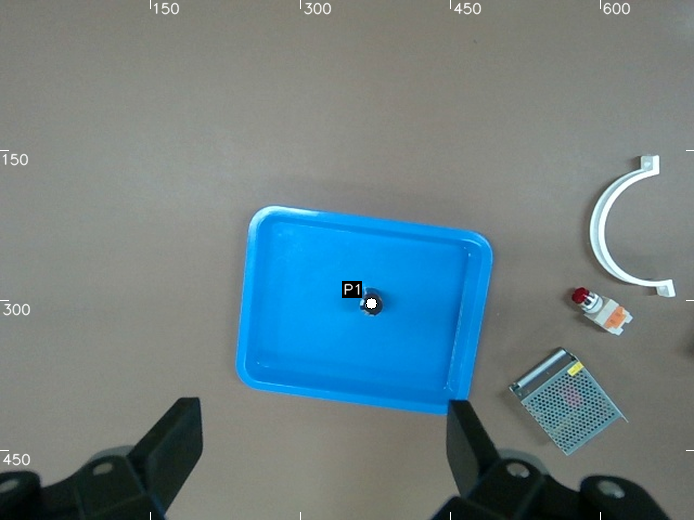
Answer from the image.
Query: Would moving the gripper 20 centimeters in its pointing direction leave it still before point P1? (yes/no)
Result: yes
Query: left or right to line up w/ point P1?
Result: right
